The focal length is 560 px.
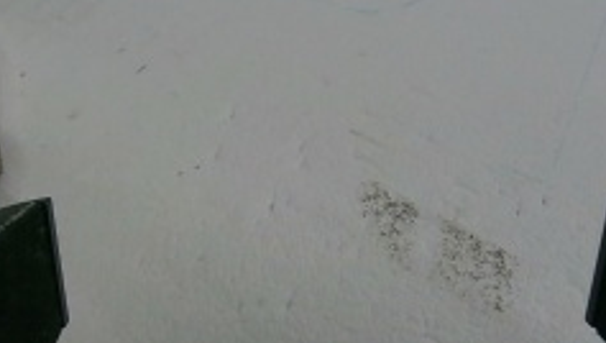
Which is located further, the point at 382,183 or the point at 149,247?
the point at 382,183

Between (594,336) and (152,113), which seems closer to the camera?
(594,336)

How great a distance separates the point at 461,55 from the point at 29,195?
0.549 feet

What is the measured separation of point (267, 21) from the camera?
9.13 inches

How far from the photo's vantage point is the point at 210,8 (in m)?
0.236

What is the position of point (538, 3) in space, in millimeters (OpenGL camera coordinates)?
(102, 73, -252)

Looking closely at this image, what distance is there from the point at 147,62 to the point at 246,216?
81mm

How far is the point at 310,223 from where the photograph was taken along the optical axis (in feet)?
0.556

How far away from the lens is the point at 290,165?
0.184 metres

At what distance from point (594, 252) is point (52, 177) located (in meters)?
0.169

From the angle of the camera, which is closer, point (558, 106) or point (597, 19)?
point (558, 106)

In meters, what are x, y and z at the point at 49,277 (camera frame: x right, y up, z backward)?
(-0.041, -0.017, -0.087)

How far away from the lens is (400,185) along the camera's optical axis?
0.182m

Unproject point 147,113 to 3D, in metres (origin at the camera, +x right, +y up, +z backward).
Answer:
(-0.055, 0.020, -0.194)

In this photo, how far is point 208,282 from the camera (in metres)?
0.154

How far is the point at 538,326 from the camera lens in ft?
0.504

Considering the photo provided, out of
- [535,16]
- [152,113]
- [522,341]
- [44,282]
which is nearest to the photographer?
[44,282]

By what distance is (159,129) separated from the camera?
19.0 cm

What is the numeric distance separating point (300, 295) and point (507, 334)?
57 millimetres

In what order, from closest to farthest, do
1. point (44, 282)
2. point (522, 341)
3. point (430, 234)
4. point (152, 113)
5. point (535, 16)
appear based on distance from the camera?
point (44, 282) < point (522, 341) < point (430, 234) < point (152, 113) < point (535, 16)

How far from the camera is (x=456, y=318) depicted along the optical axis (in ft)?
0.502

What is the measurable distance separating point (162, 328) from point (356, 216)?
67mm

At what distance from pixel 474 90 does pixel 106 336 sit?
15.4 cm
